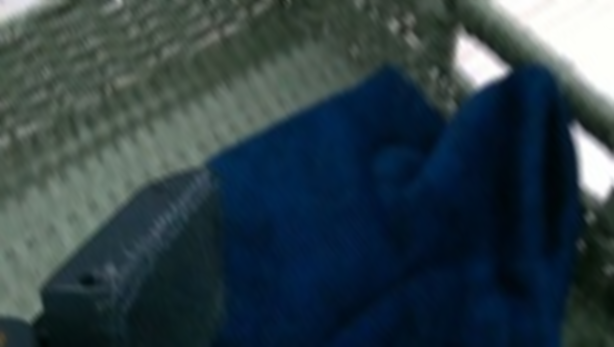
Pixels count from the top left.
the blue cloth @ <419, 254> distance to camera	17.7 centimeters
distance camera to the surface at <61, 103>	34.1 centimeters
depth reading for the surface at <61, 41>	31.7 centimeters
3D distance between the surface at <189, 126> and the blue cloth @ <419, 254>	19.1 centimeters
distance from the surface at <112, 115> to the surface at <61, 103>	2.6 centimeters
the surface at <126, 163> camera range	32.8 centimeters
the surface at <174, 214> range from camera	8.6 centimeters
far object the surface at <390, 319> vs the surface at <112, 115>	the surface at <112, 115>
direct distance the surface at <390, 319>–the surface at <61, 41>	23.0 centimeters
